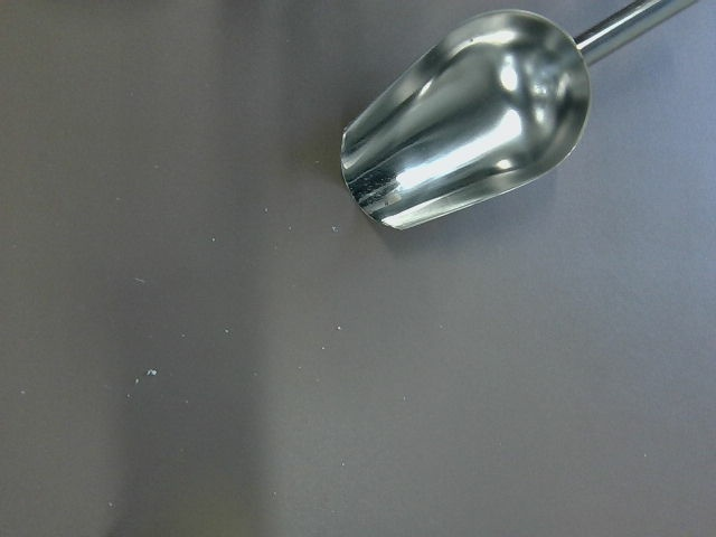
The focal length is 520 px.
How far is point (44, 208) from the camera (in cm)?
31.6
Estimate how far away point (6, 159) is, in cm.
31.4
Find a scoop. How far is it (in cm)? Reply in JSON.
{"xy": [470, 112], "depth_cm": 30.3}
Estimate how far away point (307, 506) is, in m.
0.33
